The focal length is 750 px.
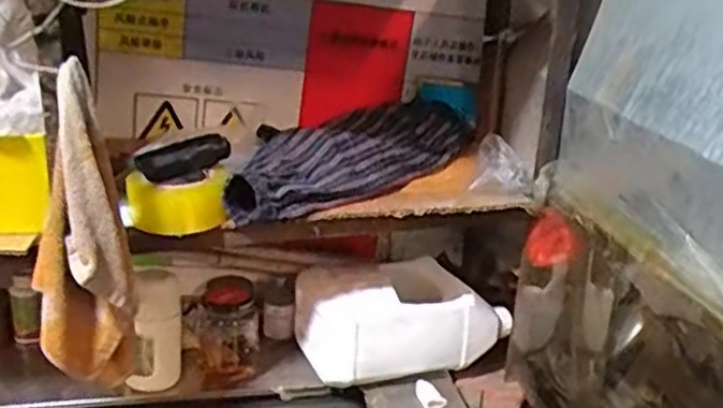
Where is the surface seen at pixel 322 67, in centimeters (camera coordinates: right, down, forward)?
(-6.0, -20.9, 114.8)

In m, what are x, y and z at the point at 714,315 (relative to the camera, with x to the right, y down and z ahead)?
(0.322, 0.101, 0.685)

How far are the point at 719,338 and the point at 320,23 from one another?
0.699 metres

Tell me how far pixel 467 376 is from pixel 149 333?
455mm

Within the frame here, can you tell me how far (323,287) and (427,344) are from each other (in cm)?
17.0

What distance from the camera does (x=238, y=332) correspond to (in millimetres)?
1016

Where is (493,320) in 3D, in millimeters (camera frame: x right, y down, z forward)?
(193, 170, 1095)

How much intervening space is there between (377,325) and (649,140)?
44.7 cm

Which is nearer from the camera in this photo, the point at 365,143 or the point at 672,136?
the point at 672,136

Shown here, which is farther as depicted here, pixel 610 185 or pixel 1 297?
pixel 1 297

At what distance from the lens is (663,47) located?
78.9 centimetres

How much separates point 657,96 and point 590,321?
31.0 centimetres

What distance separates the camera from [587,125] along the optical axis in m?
0.890

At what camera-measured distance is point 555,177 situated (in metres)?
0.954

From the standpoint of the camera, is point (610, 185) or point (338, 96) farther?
point (338, 96)

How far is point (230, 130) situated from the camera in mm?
1123

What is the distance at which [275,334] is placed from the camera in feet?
3.762

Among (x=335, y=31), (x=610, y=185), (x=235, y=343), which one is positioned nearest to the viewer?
(x=610, y=185)

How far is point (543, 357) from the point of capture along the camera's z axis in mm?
1066

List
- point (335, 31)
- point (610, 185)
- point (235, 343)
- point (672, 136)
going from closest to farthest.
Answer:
point (672, 136), point (610, 185), point (235, 343), point (335, 31)

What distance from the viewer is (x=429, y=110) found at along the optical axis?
1069 millimetres

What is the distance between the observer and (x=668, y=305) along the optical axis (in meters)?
0.767

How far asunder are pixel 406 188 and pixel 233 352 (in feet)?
1.070
